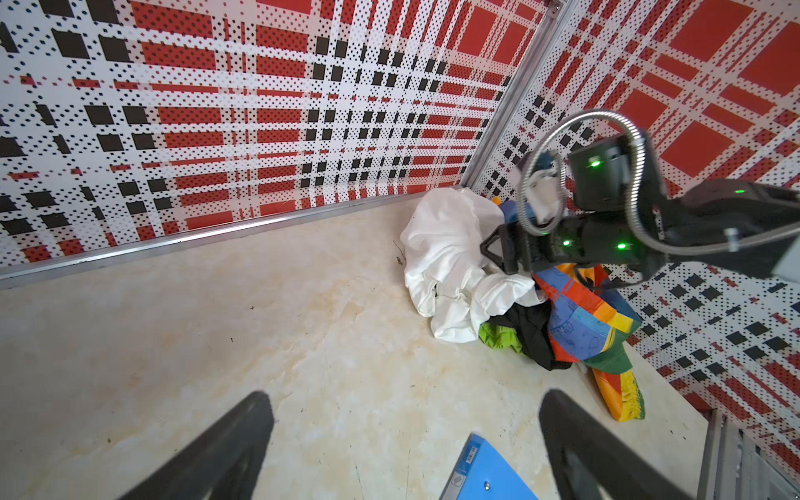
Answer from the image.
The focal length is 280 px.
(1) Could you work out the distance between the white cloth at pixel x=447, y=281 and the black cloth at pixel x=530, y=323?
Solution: Around 14.8 centimeters
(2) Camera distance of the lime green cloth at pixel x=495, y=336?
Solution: Around 48.6 centimeters
